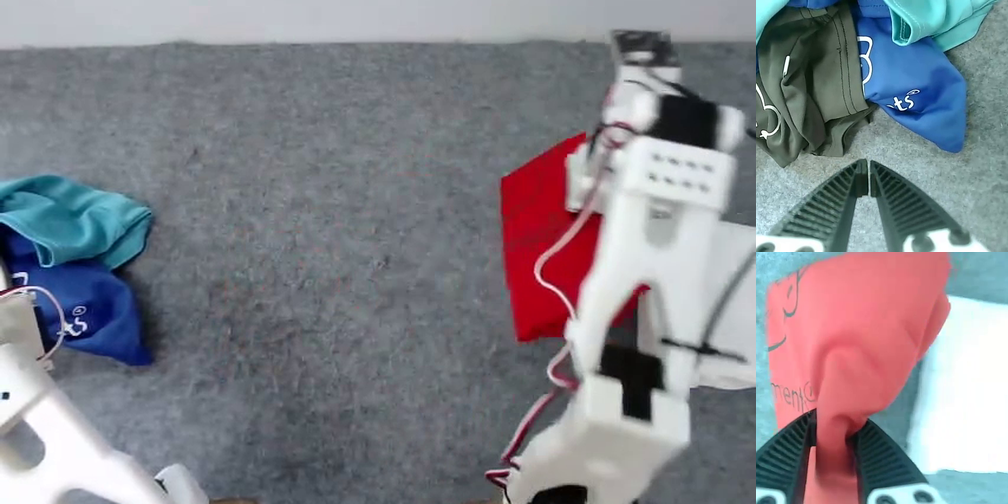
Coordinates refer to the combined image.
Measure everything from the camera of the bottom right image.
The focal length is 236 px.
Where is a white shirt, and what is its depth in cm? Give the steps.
Pixel: (971, 383)
Opposite edges: (959, 297), (959, 471)
Apparent size = 471 - 297 = 174 px
Physical size ~ 18.0 cm
Distance from the camera = focal length * physical size / apparent size = 236 * 18.0 / 174 = 24.4 cm
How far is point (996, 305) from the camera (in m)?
0.225
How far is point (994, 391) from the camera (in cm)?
23.5
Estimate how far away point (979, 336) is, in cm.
22.6
